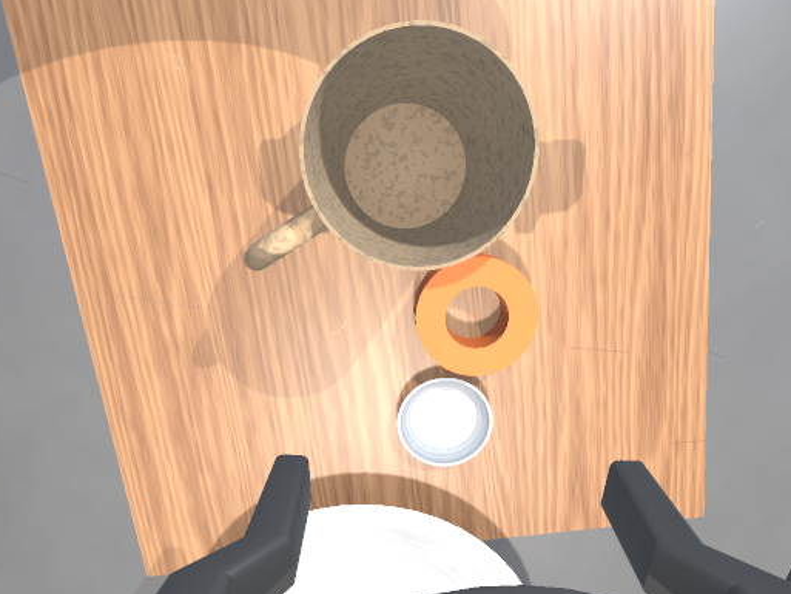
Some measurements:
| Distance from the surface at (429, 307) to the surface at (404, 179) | 2.6 inches |
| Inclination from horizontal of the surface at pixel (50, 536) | 0° |
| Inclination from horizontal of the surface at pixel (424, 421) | 0° |
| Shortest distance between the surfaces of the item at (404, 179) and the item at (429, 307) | 0.7 inches |
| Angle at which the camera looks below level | 78° |
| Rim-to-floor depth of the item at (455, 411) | 0.3 inches |
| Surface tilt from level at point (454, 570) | 25° |
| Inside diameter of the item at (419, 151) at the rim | 2.9 inches |
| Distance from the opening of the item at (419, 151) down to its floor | 3.8 inches |
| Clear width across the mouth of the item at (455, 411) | 1.9 inches |
